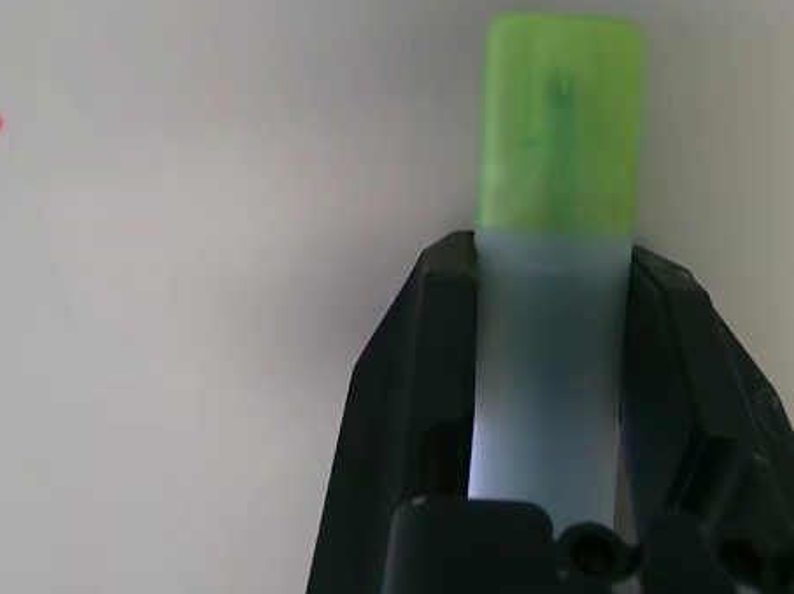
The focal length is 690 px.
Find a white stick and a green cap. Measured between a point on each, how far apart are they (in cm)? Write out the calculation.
White stick: pixel (545, 358), depth ≈ 10.9 cm
Green cap: pixel (563, 125), depth ≈ 10.7 cm
Difference in the image plane ≈ 3.7 cm
Depth difference = 10.9 − 10.7 = 0.2 cm
Straight-line distance = √(difference in the image plane² + depth difference²) = √(3.7² + 0.2²) = 3.7 cm
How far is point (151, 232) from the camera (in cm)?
12.7
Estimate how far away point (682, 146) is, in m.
0.12
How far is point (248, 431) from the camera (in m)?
0.12
